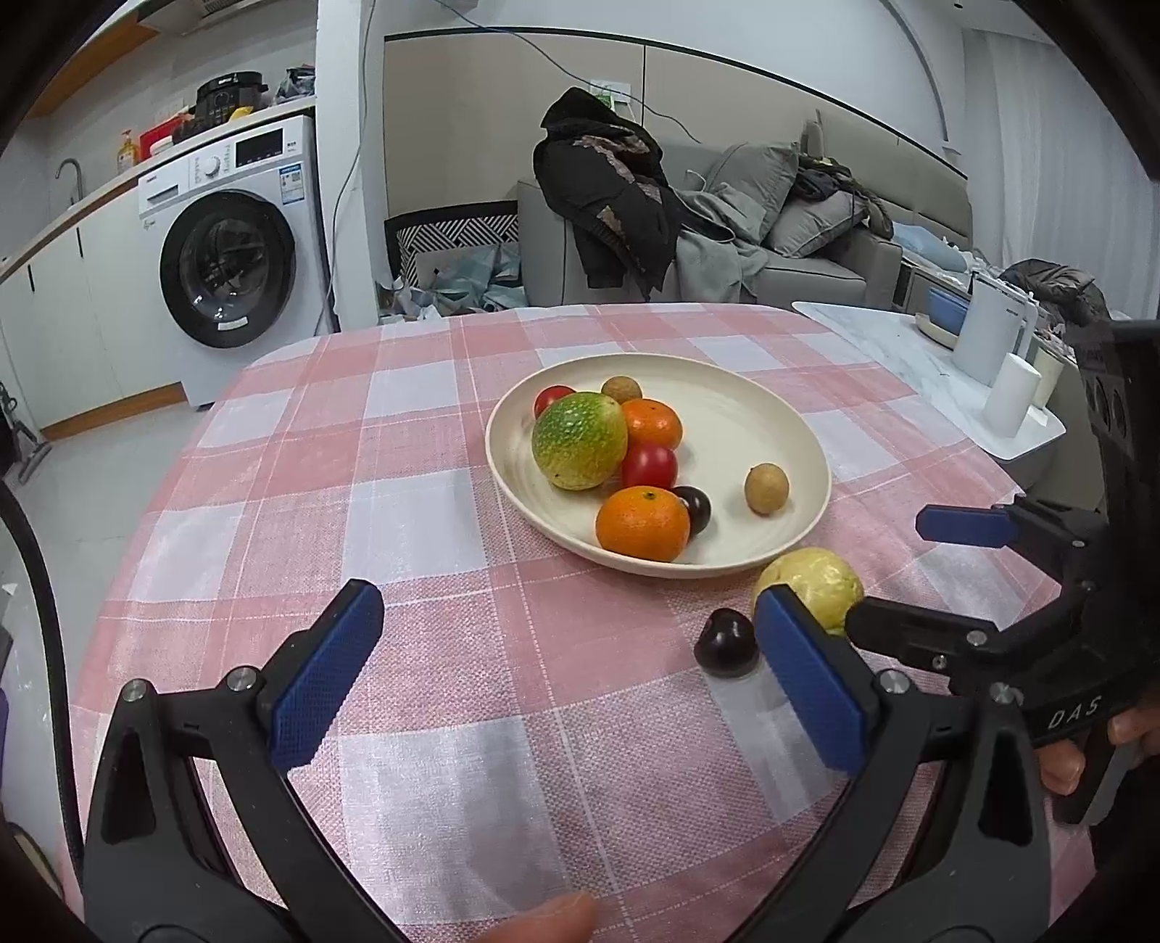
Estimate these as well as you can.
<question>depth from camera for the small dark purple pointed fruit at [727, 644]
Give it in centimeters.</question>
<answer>approximately 14.8 centimeters</answer>
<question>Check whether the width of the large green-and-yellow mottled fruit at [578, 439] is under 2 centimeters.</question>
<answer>no</answer>
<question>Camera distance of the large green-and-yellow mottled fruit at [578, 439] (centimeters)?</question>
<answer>approximately 20.9 centimeters</answer>
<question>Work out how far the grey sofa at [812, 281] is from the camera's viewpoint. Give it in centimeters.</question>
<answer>approximately 120.0 centimeters</answer>
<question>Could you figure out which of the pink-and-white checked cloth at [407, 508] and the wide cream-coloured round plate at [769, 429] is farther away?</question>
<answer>the wide cream-coloured round plate</answer>
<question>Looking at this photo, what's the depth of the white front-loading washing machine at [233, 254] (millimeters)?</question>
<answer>approximately 1035 millimeters</answer>
